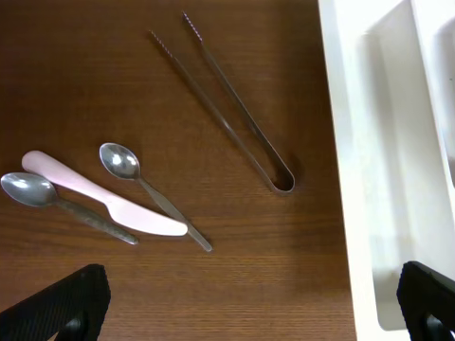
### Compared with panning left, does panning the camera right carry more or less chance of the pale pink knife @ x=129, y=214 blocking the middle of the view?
less

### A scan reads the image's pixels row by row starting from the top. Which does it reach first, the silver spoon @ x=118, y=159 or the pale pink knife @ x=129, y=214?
the silver spoon

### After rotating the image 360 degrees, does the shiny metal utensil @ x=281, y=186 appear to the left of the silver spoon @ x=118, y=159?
no

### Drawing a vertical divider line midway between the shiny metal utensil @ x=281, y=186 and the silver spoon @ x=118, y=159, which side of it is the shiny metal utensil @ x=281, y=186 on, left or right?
right

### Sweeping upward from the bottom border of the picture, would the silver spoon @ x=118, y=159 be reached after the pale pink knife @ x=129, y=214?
yes

